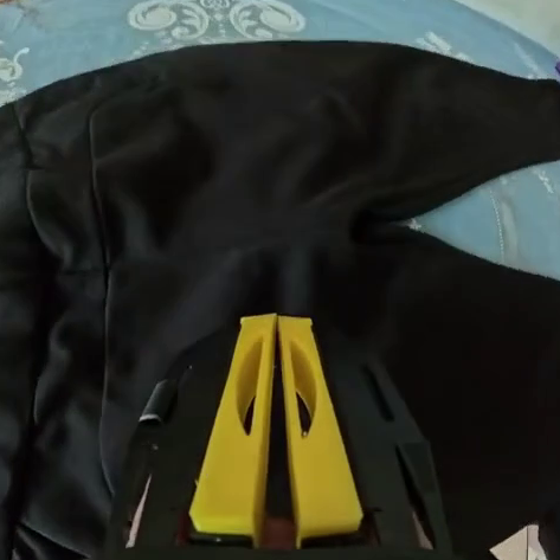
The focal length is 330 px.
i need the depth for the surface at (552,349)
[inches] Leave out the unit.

10.5

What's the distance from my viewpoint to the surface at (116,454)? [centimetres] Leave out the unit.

16.4

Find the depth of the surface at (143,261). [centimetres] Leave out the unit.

21.2

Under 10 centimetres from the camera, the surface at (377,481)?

yes

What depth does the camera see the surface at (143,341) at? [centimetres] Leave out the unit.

19.4

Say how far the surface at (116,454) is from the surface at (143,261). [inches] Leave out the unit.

4.9

